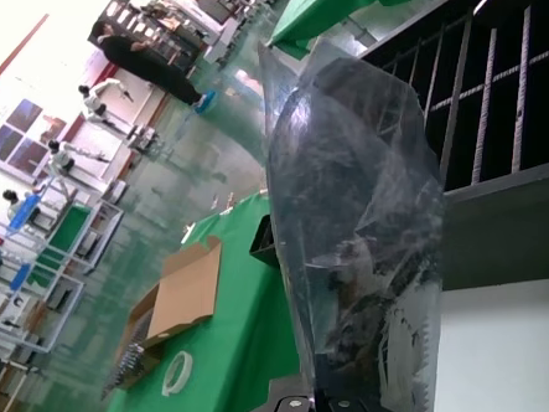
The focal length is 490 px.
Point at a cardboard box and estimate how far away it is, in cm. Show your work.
Position in the image: (181, 300)
Edges: (121, 387), (220, 240)
Size in the image = sqrt((220 - 121)^2 + (387 - 240)^2) = 177 px
Physical size: about 44.0 cm
Distance = focal length * physical size / size in the image = 490 * 44.0 / 177 = 121.8 cm
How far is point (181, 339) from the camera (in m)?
1.12
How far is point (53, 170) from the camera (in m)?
6.59
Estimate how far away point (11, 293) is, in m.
6.00
